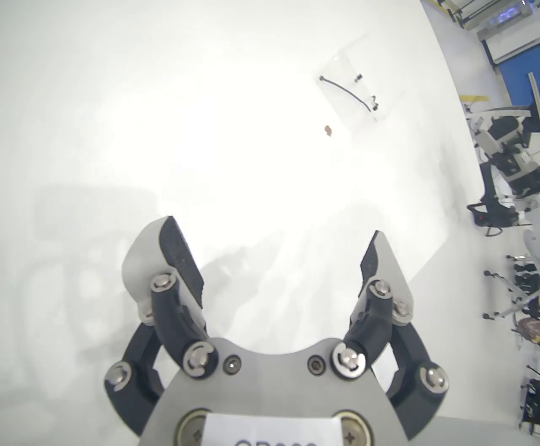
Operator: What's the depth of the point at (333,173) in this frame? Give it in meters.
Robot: The point at (333,173) sits about 0.244 m away.
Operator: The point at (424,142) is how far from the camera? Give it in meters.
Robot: 0.373 m, roughly.
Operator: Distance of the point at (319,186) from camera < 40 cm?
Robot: yes
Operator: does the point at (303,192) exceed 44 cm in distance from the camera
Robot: no
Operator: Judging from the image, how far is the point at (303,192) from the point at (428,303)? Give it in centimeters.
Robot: About 158.4 cm.
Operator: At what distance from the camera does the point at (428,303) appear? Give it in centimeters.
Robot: 130.6 cm or so.
